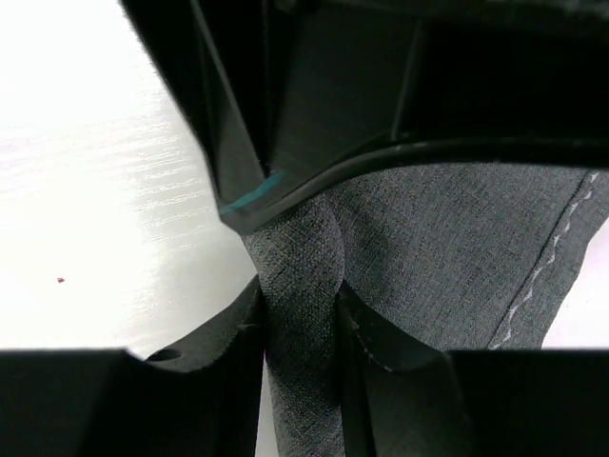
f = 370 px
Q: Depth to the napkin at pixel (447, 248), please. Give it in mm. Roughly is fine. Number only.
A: 174
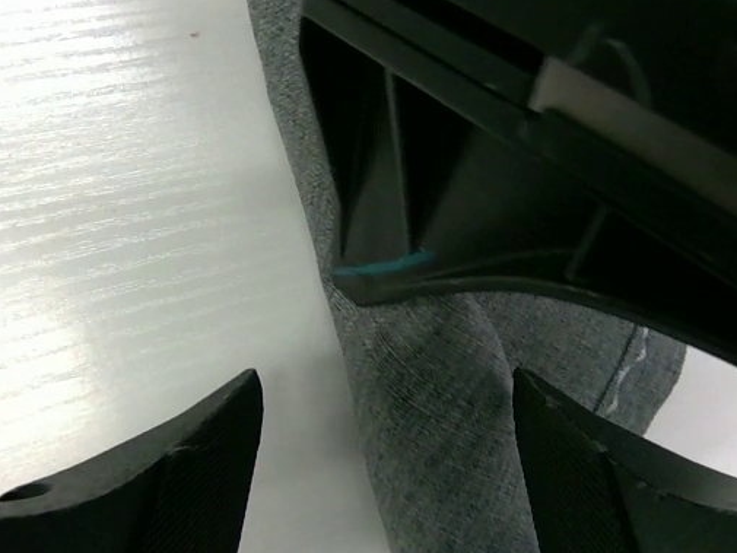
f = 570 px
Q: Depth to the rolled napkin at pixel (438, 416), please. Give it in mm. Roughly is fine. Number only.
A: 143
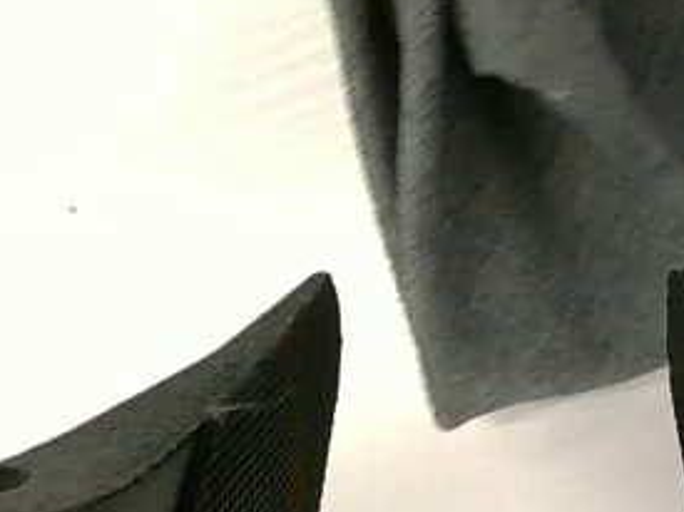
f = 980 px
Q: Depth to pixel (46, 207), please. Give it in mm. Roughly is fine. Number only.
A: 272
